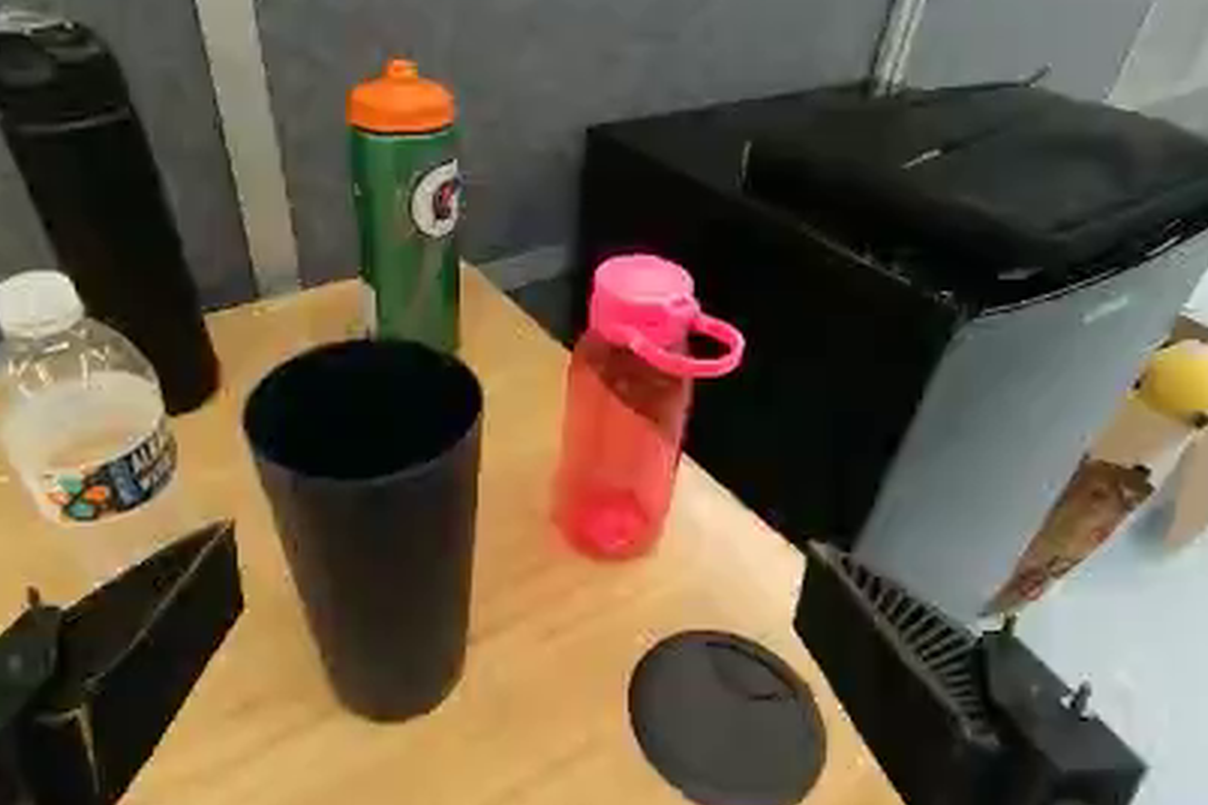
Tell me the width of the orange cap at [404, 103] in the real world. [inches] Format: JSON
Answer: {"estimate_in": 2.6}
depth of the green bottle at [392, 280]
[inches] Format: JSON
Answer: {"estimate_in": 20.0}
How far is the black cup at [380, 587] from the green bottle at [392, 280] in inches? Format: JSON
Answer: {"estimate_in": 11.1}
